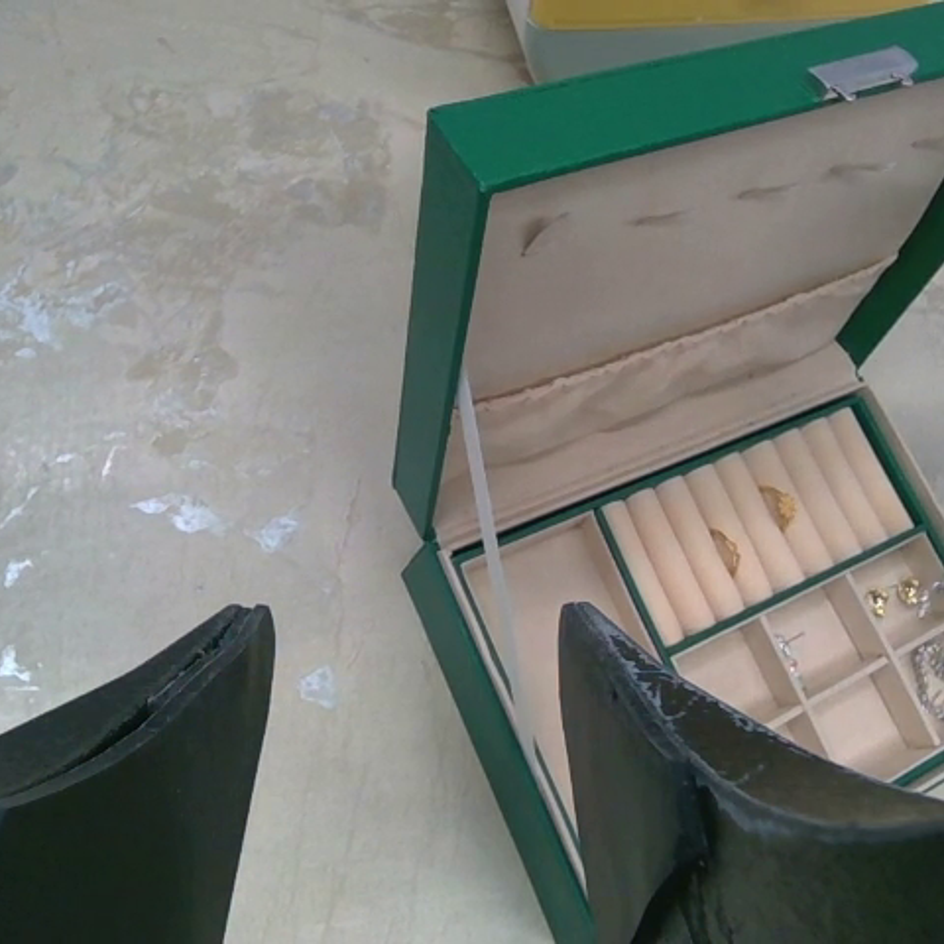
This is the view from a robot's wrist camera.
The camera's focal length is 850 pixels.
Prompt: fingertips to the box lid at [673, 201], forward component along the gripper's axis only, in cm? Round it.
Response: 15 cm

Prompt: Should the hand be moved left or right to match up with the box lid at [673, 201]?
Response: right

